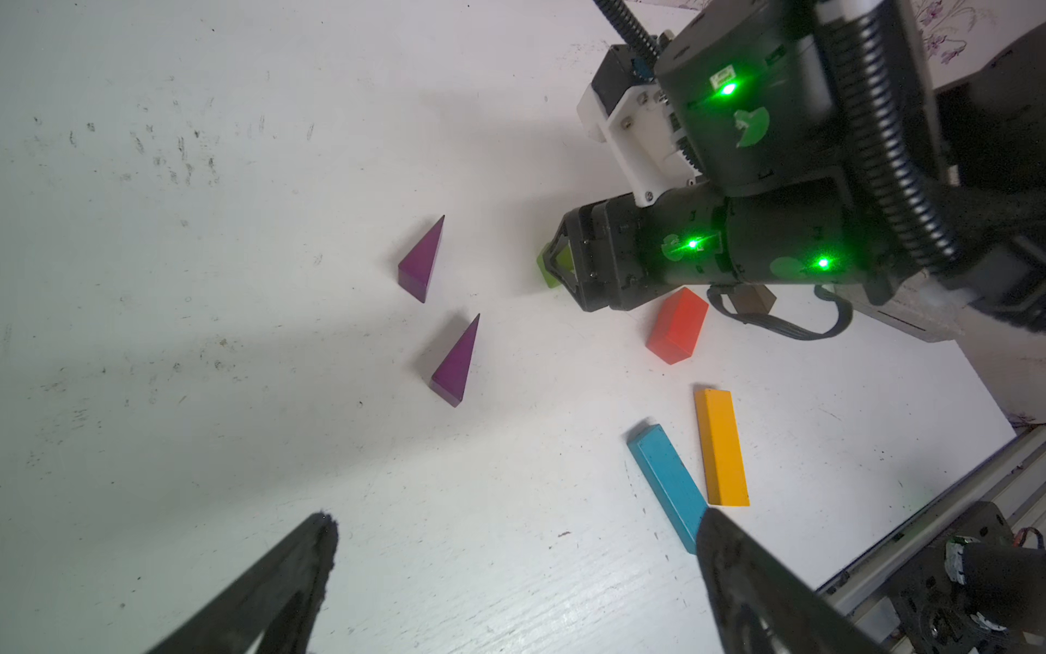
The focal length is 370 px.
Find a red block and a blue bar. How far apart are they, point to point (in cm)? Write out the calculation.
Red block: pixel (681, 319), depth ≈ 33.0 cm
Blue bar: pixel (681, 498), depth ≈ 28.7 cm
Difference across the image ≈ 13.3 cm
Depth difference = 33.0 - 28.7 = 4.3 cm
Distance = √(difference across the image² + depth difference²) = √(13.3² + 4.3²) = 14.0 cm
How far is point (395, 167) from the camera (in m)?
0.33
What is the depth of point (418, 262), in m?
0.28
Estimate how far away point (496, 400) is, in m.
0.29
